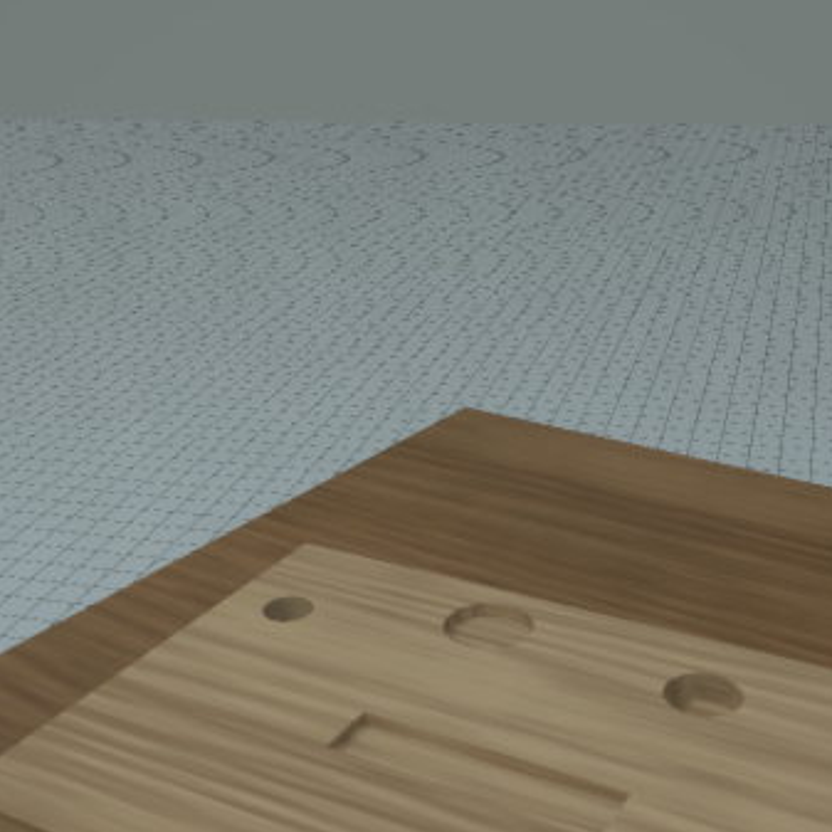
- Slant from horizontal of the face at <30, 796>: 0°
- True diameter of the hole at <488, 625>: 2 cm
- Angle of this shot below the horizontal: 21°
